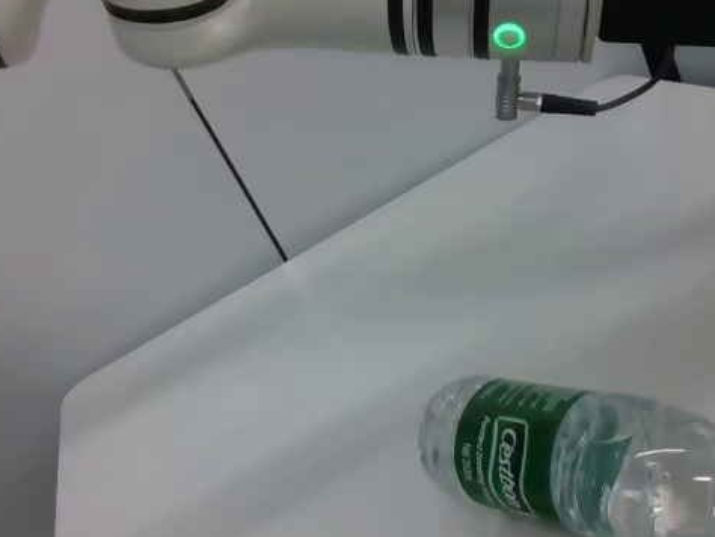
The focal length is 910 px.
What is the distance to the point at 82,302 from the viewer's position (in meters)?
0.805

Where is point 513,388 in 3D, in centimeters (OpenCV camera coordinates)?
(7.0, 5.4, 40.8)

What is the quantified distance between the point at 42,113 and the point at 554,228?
1.358 feet

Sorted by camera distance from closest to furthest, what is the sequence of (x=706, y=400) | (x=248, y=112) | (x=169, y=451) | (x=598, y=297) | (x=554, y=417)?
(x=554, y=417)
(x=706, y=400)
(x=598, y=297)
(x=169, y=451)
(x=248, y=112)

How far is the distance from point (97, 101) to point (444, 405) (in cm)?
46.2

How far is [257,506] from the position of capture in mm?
525

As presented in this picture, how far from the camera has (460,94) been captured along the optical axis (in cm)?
84.0

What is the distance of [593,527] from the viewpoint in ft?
1.178

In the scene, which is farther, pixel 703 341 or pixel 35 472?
pixel 35 472

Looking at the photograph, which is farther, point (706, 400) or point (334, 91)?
point (334, 91)

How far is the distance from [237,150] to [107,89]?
0.381 feet

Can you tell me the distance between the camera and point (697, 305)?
0.495 m

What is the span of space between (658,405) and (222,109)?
0.523 m

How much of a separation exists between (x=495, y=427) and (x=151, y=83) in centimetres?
49.1

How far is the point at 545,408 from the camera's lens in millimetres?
382

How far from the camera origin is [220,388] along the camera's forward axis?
2.215 feet

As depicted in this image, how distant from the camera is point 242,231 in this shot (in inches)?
32.69

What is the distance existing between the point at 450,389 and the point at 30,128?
47.0 cm

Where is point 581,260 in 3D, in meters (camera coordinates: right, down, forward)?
(0.147, -0.005, 0.595)

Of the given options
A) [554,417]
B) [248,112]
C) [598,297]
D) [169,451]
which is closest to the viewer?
[554,417]

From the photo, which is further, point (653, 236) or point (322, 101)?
point (322, 101)

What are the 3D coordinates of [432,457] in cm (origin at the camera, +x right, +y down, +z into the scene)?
(3.5, 8.8, 42.1)

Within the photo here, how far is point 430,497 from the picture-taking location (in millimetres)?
460
